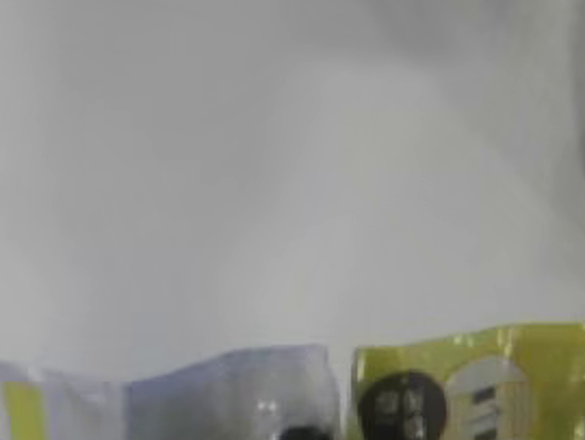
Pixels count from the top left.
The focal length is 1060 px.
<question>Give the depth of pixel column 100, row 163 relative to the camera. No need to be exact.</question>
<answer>12 inches</answer>
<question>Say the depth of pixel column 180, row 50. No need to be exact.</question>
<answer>12 inches</answer>
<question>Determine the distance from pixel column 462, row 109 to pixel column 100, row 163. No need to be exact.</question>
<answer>4 inches</answer>
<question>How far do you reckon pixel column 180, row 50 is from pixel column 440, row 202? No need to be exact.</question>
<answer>3 inches</answer>
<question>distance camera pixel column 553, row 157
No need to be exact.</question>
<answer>12 inches</answer>
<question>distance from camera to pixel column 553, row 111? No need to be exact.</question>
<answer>12 inches</answer>
